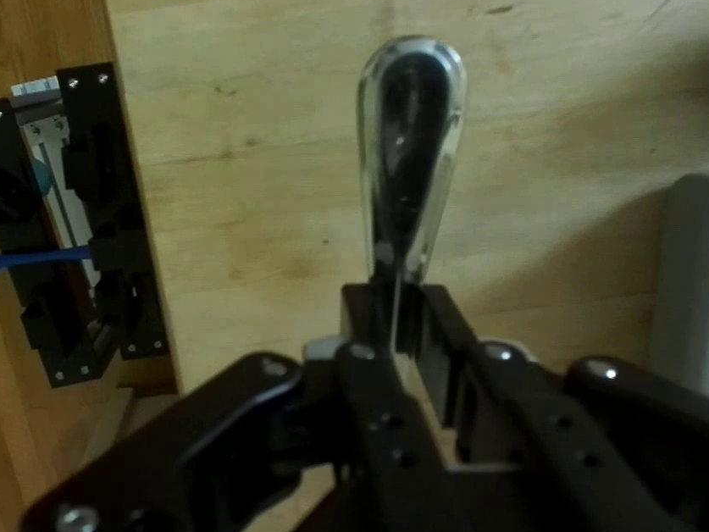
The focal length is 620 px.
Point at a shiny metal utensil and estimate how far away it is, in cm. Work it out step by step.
Pixel: (412, 141)
Edge pixels: (363, 175), (449, 185)
Apparent span = √((449 − 363)² + (185 − 175)²) = 87 px
True span ≈ 2.1 cm
Depth = focal length × true span / apparent span = 620 × 2.1 / 87 = 15.0 cm
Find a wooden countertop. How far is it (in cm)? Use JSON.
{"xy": [256, 141], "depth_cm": 20.6}
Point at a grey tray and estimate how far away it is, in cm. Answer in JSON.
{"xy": [698, 291], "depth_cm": 18.7}
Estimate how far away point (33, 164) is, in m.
0.88
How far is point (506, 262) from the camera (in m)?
0.22
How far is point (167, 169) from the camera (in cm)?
20.8
